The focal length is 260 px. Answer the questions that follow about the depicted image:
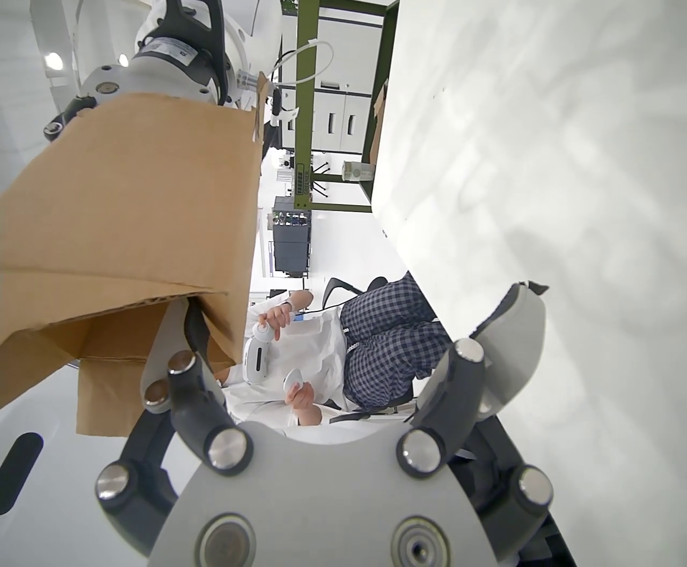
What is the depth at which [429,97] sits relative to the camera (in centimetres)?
33.7

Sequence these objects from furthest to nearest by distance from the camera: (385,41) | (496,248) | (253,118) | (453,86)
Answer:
(385,41) → (453,86) → (496,248) → (253,118)

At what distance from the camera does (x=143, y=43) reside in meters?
0.16

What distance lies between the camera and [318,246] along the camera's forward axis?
4.63 metres

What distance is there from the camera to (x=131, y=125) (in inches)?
4.05

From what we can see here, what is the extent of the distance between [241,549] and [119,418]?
111mm

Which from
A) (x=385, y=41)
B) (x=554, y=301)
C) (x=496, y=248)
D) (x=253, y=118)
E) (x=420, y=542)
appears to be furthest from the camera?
(x=385, y=41)

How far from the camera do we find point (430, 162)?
34.8 centimetres

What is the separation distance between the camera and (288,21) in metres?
1.14

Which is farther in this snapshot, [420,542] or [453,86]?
[453,86]

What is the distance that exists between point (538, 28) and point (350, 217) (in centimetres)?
295.9

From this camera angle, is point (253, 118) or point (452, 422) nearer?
point (452, 422)

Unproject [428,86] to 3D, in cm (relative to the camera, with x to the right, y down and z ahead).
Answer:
(12.6, -25.3, 33.6)

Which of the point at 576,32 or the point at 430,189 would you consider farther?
the point at 430,189

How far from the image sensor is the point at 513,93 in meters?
0.20

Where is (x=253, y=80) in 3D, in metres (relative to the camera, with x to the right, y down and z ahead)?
(-0.068, -0.159, 0.206)

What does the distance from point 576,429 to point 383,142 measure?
1.710ft

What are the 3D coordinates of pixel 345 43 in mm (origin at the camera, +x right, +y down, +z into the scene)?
(62, -1340, 1438)

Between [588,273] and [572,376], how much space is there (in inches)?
2.88

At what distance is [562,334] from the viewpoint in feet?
0.57

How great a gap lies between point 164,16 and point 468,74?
0.28 m

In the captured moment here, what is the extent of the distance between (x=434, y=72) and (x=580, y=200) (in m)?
0.27

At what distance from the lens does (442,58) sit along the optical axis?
29.8cm
